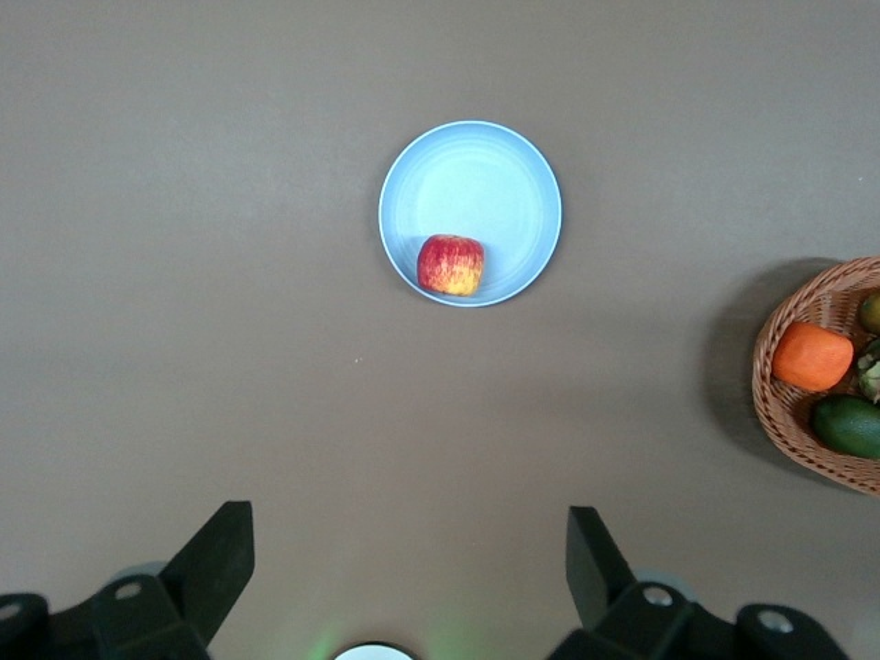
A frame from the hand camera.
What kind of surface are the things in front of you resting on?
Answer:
A plain, smooth grey surface
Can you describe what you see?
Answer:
A red and yellow apple sits on a light blue plate on a grey surface, with a wicker basket of produce at the right and two black gripper fingers at the bottom.
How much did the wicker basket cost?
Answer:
I can't tell from the photo
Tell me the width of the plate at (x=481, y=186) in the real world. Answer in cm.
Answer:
20.1 centimetres.
